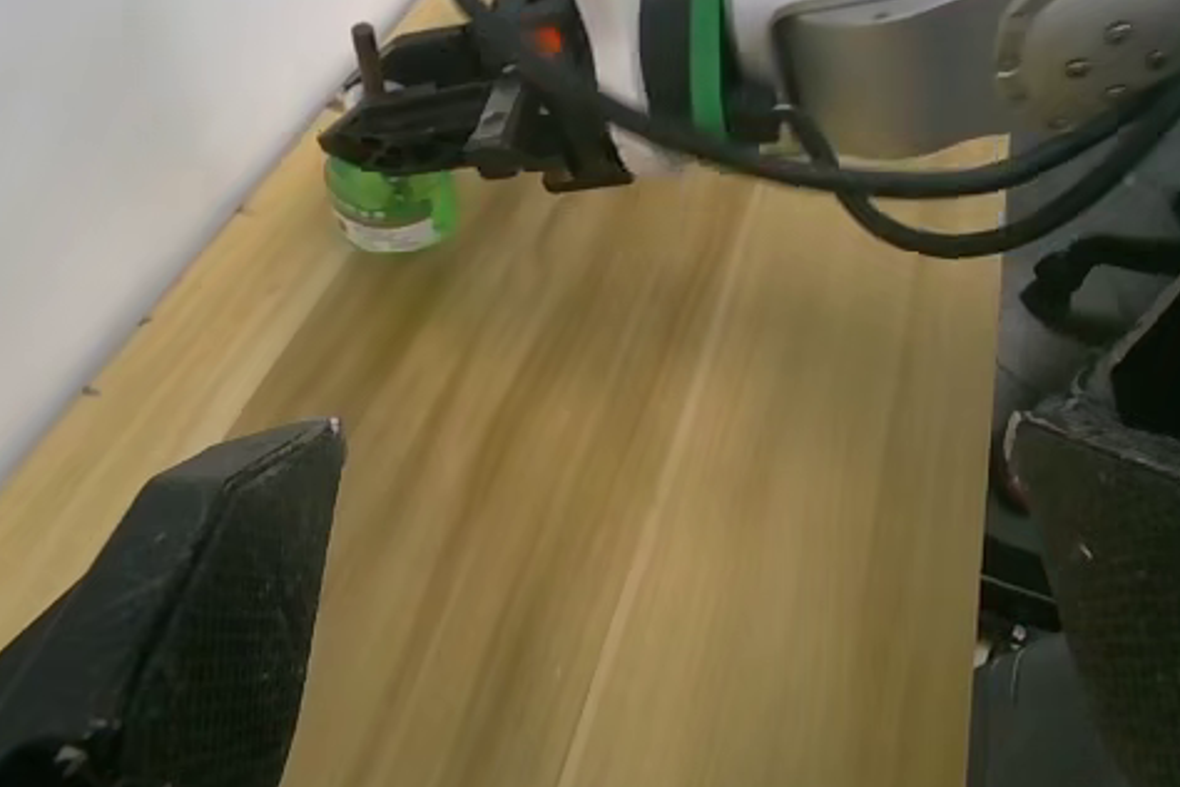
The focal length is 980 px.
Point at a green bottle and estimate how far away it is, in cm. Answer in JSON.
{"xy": [392, 215], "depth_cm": 34.9}
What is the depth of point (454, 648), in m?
0.269
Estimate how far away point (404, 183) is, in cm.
34.0
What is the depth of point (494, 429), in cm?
31.8
